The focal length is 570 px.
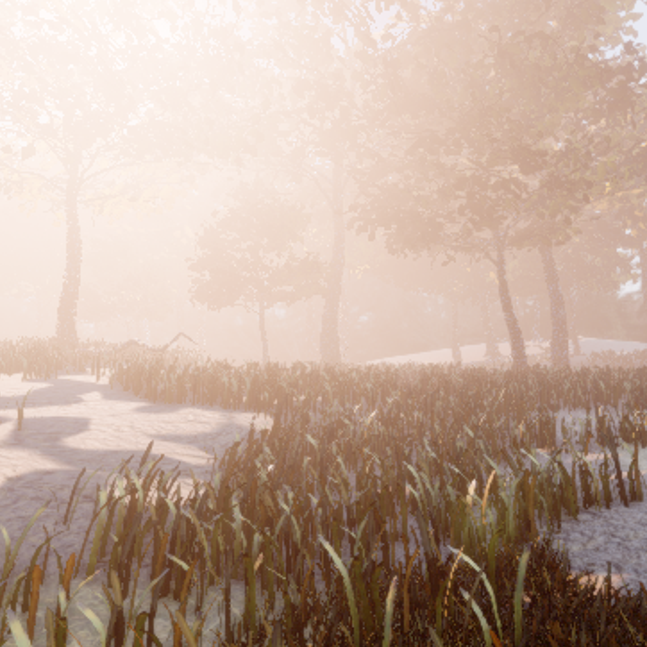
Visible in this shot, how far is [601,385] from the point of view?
23.5 m

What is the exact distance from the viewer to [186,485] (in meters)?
11.7

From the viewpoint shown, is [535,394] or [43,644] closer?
[43,644]

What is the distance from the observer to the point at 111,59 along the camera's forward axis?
82.9 ft

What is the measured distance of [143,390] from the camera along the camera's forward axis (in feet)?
69.8

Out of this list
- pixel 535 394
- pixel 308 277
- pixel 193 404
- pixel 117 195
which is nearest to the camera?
pixel 193 404

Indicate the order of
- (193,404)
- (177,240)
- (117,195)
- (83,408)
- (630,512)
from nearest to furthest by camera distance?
(630,512)
(83,408)
(193,404)
(117,195)
(177,240)

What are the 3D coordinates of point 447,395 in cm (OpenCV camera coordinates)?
(455, 254, 2051)

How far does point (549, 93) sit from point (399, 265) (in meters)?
29.4

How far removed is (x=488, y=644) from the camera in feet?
15.1

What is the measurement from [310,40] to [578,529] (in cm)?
3558

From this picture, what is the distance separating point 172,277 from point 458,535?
198ft

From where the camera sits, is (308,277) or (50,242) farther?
(50,242)

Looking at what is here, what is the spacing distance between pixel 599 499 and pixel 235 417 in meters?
11.1

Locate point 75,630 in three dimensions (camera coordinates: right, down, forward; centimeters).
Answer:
(-246, 306, 616)

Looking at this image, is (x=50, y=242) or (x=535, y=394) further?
(x=50, y=242)

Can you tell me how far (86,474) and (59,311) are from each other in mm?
21805

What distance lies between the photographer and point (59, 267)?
6544 cm

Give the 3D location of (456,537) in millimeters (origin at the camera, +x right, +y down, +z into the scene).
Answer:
(1910, 2980, 8134)

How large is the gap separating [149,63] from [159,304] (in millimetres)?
30165

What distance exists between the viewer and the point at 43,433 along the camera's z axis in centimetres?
1369

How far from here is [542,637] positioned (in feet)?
15.8

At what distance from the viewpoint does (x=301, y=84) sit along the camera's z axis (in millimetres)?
32565
